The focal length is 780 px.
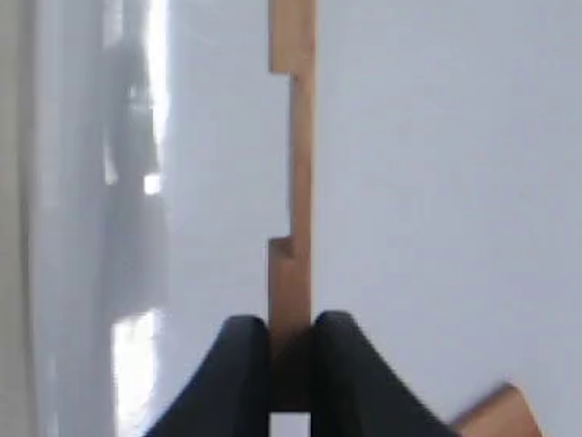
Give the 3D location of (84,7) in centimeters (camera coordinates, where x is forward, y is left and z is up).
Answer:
(19.5, 5.3, 5.4)

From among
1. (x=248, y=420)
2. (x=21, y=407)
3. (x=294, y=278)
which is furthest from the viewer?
(x=21, y=407)

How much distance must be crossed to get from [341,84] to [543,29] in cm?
7.2

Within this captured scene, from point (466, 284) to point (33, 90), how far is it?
5.52 inches

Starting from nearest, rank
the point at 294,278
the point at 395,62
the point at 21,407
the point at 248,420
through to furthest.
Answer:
the point at 248,420 < the point at 294,278 < the point at 21,407 < the point at 395,62

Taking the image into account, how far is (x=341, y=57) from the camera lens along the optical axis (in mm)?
222

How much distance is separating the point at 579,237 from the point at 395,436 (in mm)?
198

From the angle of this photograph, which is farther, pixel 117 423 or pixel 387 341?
pixel 387 341

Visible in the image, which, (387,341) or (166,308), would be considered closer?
(166,308)

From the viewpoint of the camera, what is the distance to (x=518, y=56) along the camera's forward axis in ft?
0.80

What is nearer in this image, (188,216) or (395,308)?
(188,216)

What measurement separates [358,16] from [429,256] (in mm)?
75

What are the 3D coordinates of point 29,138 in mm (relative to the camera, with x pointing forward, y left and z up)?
(193, 66, 20)

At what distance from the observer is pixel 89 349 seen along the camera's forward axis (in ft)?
0.67

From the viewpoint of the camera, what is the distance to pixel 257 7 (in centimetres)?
21.2

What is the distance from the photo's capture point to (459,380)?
0.811 feet

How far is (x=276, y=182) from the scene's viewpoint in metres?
0.22

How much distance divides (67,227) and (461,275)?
12.0 centimetres

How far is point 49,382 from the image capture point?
20.1cm

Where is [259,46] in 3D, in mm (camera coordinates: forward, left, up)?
(213, 9, 48)

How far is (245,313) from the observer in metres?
0.22

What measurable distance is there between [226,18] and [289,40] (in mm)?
106

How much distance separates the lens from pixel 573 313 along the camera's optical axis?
0.856 ft
